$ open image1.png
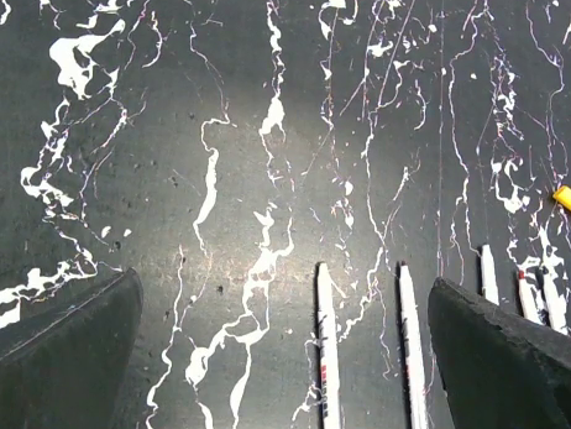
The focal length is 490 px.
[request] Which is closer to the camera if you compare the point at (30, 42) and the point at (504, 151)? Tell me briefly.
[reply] That would be the point at (30, 42).
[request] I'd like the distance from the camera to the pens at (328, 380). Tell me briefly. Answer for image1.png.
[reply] 28.3 cm from the camera.
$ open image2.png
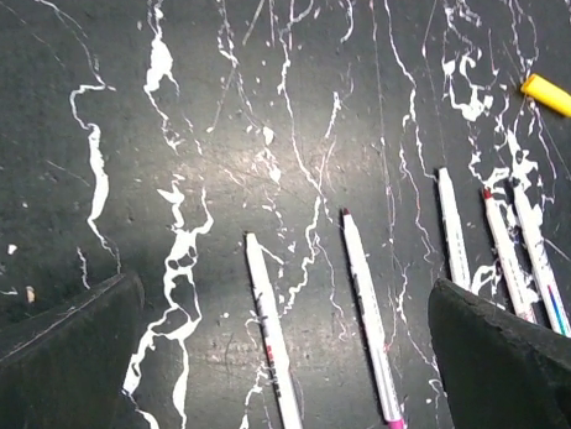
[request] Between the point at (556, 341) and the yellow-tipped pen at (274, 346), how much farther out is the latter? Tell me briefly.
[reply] Roughly 16.8 cm farther from the camera.
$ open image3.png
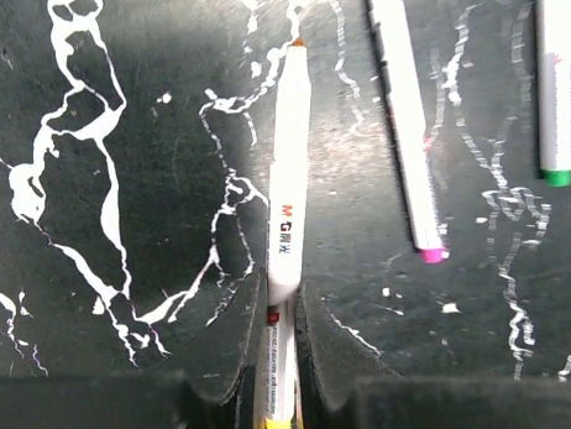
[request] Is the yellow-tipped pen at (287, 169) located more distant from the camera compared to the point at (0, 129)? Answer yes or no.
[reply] no
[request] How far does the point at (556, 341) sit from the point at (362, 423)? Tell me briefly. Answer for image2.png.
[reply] I get 21.3 cm.
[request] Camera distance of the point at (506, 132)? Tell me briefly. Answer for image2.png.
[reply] Close to 31.0 cm.
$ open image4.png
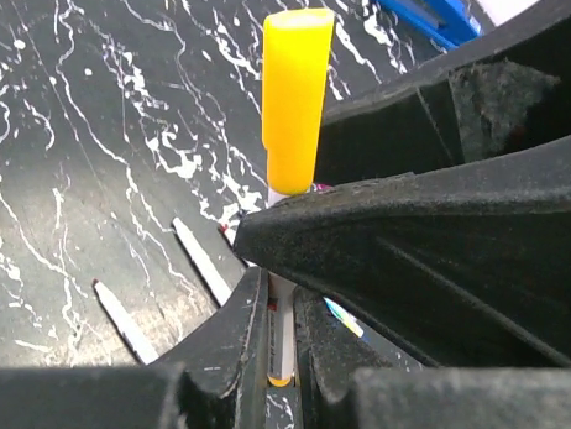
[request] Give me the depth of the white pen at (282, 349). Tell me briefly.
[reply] It's about 15.1 cm away.
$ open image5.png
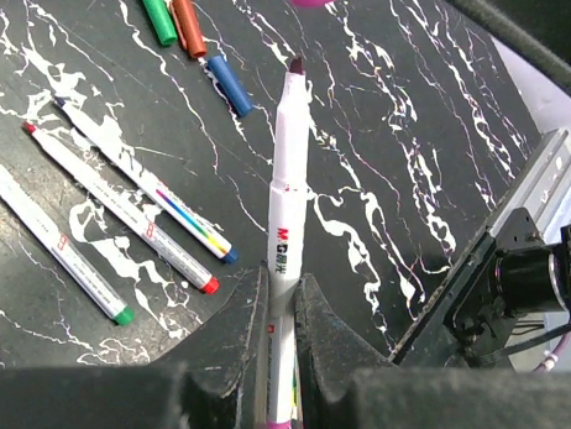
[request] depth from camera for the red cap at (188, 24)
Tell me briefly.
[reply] Looks like 31.4 cm.
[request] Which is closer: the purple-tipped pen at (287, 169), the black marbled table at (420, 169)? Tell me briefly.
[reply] The purple-tipped pen sits closer.
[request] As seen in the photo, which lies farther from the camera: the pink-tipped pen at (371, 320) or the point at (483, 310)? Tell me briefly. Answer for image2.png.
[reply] The pink-tipped pen at (371, 320) is the farther one.
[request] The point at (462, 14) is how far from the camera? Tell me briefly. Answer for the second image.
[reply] Maybe 30.4 cm.
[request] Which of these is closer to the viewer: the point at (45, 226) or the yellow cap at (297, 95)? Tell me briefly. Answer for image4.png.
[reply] The yellow cap at (297, 95).
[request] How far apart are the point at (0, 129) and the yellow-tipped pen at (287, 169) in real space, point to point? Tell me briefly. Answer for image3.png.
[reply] Somewhere around 10.0 cm.
